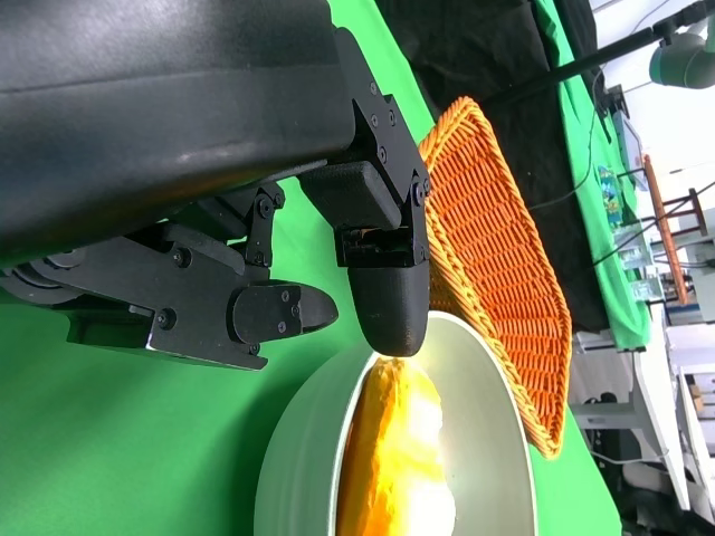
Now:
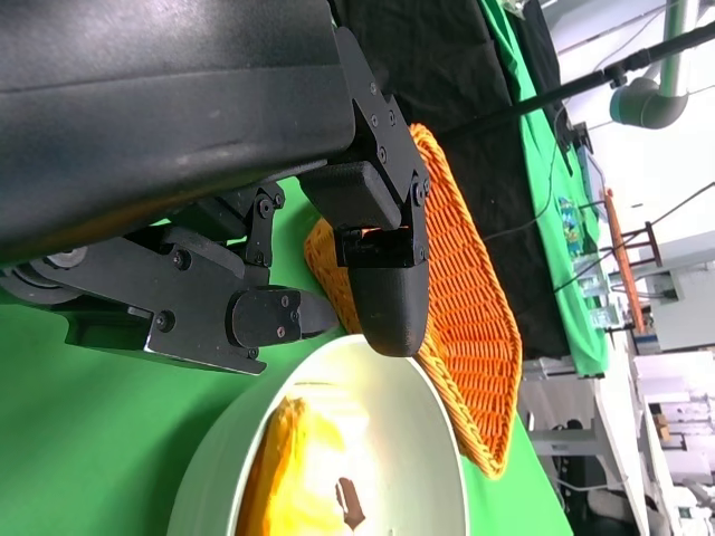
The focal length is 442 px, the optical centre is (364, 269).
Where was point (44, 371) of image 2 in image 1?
[119, 365]
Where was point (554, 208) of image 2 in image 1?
[594, 177]
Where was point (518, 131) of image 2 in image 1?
[557, 98]
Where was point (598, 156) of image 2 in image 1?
[634, 121]
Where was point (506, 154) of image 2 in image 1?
[544, 123]
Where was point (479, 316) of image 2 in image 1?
[527, 294]
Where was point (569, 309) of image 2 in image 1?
[609, 283]
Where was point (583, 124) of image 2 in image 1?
[619, 87]
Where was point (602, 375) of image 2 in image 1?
[643, 349]
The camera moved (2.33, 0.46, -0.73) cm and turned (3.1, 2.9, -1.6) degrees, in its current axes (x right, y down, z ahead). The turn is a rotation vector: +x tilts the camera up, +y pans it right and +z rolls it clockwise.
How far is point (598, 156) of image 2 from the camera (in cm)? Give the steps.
Same point in image 1: (634, 121)
Lens distortion: small
Without the rotation = (634, 121) rotated by (-3.1, -2.9, 1.6) degrees = (604, 158)
Shift in x = 604 - 598 = 6 px, too small to triangulate
Estimated depth ≈ 182.8 cm
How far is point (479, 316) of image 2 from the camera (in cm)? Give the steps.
Same point in image 1: (527, 294)
Lens distortion: small
Without the rotation = (527, 294) rotated by (-3.1, -2.9, 1.6) degrees = (502, 322)
Shift in x = 502 - 479 = 23 px
Pixels from centre = 502 - 364 = 138 px
Depth = (focal length * move right - pixels from centre * move ahead) / shift = (442 * 2.33 - 138 * (-0.73)) / 23 = (1029.86 - (-100.74)) / 23 = 1130.6 / 23 = 49.2 cm
